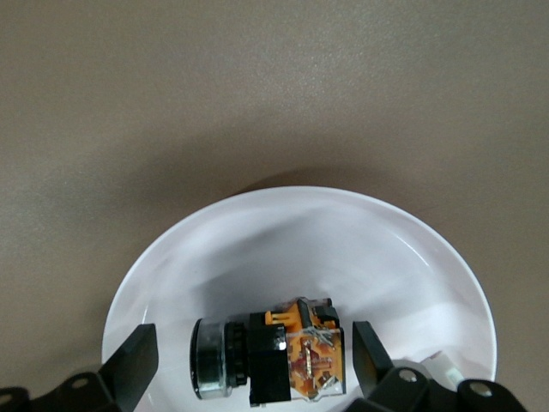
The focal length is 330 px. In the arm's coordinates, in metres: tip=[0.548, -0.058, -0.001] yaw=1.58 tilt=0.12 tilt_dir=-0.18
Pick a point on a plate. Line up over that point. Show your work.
Plate: at (258, 249)
Spot straight below the gripper: (254, 328)
Offset right in the image: about 0.003 m
Offset up in the image: about 0.040 m
Image right, in the arm's axes = (cos(yaw), sin(yaw)) = (cos(1.58), sin(1.58)) = (-0.009, 1.000)
Image up, in the arm's axes = (-sin(yaw), cos(yaw)) = (-1.000, -0.009)
Move = offset right * image right + offset up * image up = 0.003 * (-0.009, 1.000) + 0.040 * (-1.000, -0.009) = (-0.040, 0.003) m
Target = tip + move = (0.548, -0.058) + (-0.040, 0.003) = (0.508, -0.055) m
Length of the move = sqrt((-0.040)^2 + 0.003^2) = 0.040 m
Already lined up (within 0.02 m)? 0.040 >= 0.02, so no
